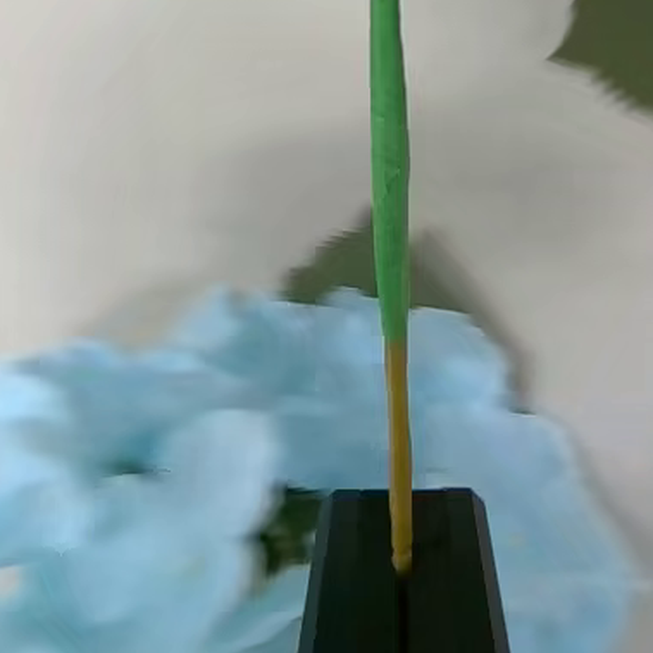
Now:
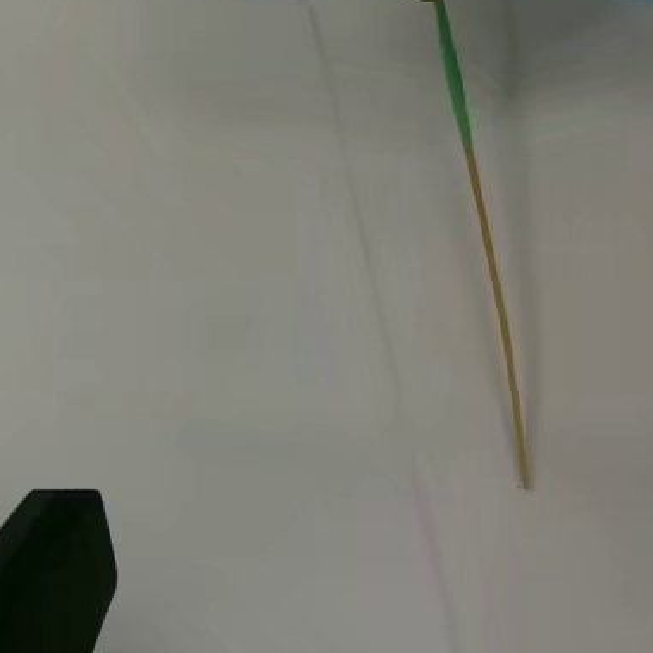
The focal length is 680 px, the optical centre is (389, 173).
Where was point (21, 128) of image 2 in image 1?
out of view
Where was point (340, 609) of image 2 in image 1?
out of view
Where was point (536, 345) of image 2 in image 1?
out of view
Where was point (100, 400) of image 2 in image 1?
out of view
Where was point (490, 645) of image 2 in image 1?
out of view
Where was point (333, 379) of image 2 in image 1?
out of view
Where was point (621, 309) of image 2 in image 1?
out of view
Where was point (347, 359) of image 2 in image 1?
out of view
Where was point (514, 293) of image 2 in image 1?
out of view
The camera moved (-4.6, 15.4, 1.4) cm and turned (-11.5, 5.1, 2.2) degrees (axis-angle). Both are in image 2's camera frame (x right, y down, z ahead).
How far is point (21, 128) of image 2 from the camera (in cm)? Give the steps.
In image 1: out of view, so can't triangulate
Estimated depth ≈ 30.2 cm
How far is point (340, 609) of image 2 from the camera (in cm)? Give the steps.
In image 1: out of view, so can't triangulate
Estimated depth ≈ 30.4 cm
